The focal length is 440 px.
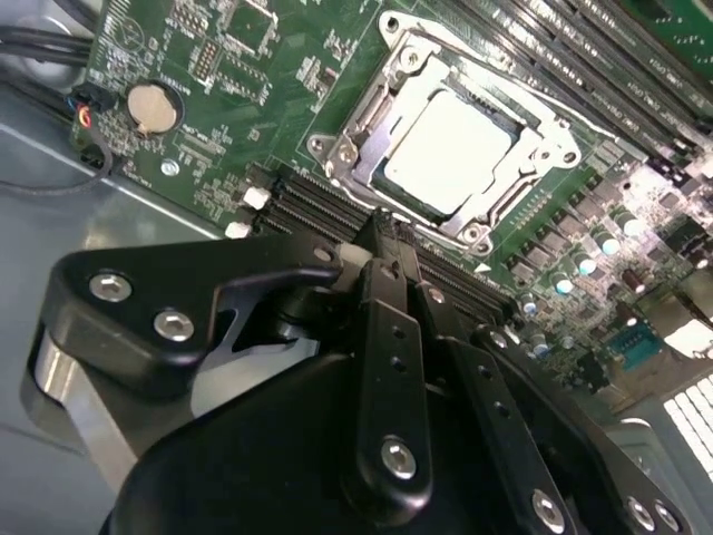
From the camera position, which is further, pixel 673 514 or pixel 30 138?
pixel 30 138

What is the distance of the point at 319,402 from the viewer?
0.243 ft

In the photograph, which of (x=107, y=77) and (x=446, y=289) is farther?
(x=446, y=289)

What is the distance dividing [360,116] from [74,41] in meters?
0.125

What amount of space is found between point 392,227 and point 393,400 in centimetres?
8.8

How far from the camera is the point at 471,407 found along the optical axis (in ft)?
0.270

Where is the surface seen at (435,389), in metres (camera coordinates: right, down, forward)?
(0.017, 0.026, 0.092)

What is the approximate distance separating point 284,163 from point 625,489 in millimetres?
167

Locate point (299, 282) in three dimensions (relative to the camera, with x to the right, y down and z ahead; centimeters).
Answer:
(-1.3, 0.4, 10.3)

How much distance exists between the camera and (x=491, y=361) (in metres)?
0.100

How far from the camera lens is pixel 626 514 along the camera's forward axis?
0.075 m

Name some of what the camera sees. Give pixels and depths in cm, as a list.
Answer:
- cpu cover (393, 84): 17.2 cm

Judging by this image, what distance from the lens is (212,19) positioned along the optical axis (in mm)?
167

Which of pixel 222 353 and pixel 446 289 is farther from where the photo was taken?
pixel 446 289

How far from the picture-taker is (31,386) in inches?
3.03

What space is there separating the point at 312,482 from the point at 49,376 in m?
0.047

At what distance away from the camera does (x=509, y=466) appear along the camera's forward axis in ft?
0.226

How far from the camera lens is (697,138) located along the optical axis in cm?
17.6
